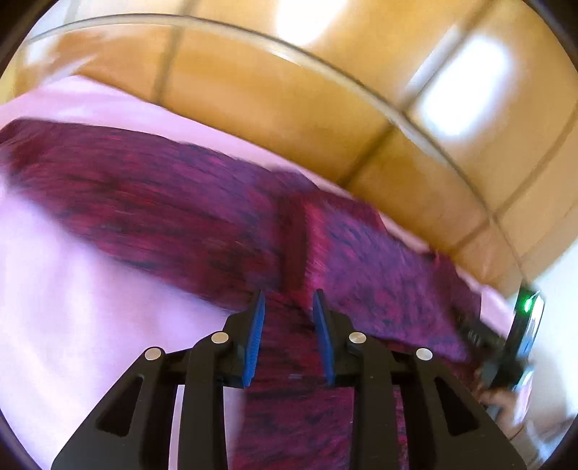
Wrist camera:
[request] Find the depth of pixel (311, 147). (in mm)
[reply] 354 mm
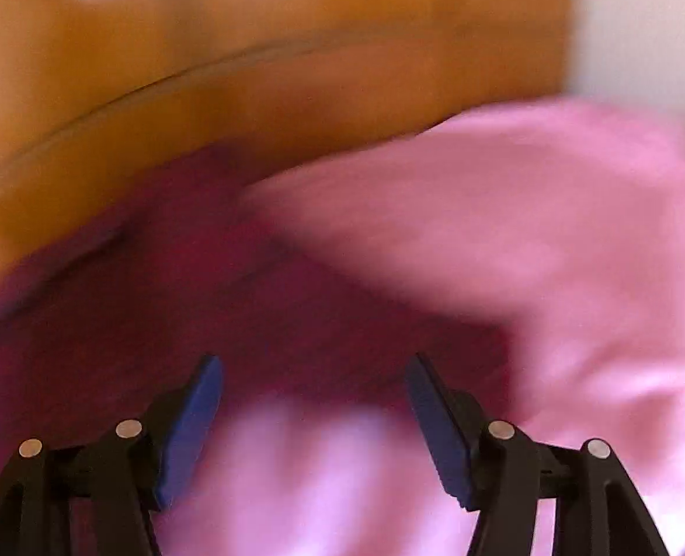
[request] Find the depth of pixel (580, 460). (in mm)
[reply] 68 mm
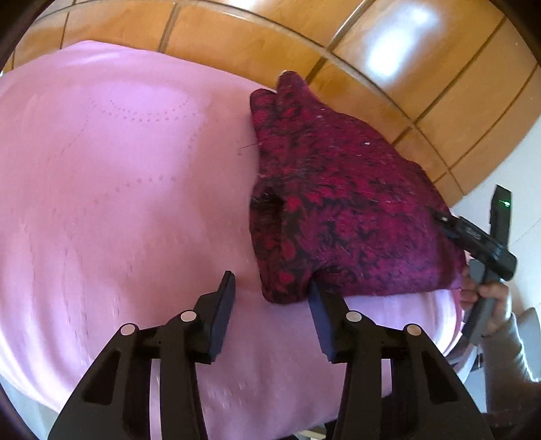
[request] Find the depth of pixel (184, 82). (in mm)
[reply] 244 mm
